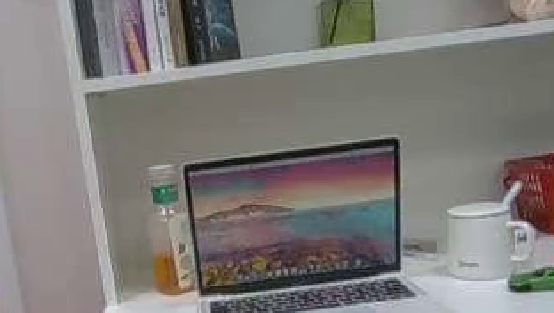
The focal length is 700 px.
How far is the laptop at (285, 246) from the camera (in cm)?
100.4
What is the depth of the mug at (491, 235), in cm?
97.1
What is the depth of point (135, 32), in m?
1.081
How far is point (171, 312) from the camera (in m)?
1.032
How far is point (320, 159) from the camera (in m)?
0.934
